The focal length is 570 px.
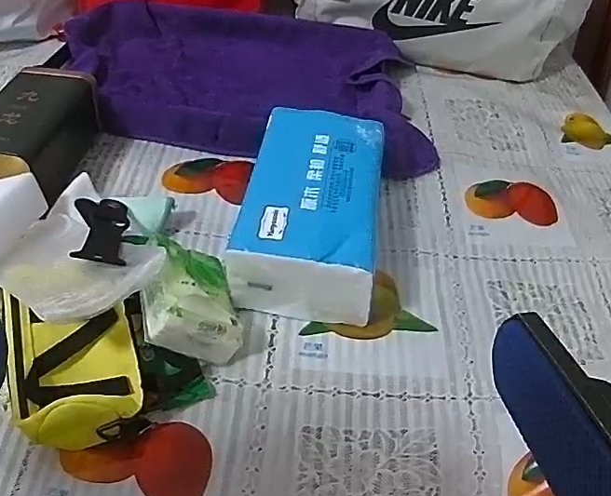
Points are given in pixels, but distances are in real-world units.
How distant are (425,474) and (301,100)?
36.7 cm

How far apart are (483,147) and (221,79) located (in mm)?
269

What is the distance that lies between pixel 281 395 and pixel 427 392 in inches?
3.41

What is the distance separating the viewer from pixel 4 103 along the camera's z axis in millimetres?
407

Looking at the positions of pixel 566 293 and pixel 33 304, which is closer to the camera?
pixel 33 304

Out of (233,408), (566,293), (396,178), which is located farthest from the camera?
(396,178)

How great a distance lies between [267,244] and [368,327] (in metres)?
0.088

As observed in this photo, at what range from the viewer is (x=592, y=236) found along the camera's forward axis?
436 mm

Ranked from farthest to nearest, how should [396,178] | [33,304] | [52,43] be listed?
[52,43]
[396,178]
[33,304]

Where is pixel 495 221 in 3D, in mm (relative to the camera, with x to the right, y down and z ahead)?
(153, -17, 444)

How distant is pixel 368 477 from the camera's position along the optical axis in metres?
0.293

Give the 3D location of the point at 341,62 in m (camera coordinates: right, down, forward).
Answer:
(0.040, -0.195, 0.586)

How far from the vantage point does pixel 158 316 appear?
0.992ft

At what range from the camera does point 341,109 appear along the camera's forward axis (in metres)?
0.531

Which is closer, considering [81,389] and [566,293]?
[81,389]

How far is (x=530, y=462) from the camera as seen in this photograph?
30.0 centimetres

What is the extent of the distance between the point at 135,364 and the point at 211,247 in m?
0.125

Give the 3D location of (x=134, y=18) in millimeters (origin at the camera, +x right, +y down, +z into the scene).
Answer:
(-197, -263, 603)

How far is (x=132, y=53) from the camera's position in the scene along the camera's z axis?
0.582m

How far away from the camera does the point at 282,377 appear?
33.6cm

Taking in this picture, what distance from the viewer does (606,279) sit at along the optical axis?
0.405m

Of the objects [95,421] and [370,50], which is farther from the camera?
[370,50]

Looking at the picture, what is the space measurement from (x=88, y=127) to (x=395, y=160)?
0.260m
